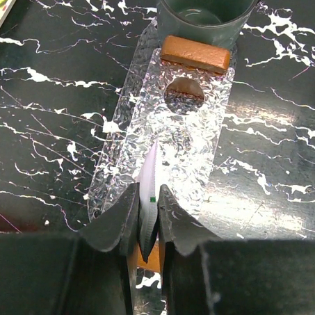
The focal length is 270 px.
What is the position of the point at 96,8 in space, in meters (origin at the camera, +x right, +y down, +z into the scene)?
(-0.076, -0.185, 0.332)

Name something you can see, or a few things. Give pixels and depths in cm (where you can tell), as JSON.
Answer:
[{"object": "white toothpaste tube", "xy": [152, 171], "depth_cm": 11.5}, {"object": "clear tray", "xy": [196, 112]}]

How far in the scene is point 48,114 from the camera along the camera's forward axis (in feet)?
1.003

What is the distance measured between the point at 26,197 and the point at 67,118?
0.319ft

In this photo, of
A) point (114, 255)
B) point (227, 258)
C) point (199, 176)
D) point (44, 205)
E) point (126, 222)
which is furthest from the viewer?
point (44, 205)

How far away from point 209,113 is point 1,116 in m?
0.235

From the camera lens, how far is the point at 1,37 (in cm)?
32.4

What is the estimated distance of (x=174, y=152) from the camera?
9.08 inches

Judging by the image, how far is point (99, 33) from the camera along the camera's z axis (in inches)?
12.83

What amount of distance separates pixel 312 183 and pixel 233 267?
0.307m

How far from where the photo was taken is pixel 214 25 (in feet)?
0.741

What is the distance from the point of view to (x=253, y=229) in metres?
0.284

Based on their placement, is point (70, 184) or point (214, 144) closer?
point (214, 144)

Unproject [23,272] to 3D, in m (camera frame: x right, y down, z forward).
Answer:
(-0.016, 0.013, 0.031)

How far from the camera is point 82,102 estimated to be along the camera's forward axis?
0.309m

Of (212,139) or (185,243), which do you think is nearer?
(185,243)

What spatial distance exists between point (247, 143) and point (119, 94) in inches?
6.09

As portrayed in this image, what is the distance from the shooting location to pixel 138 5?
334 mm
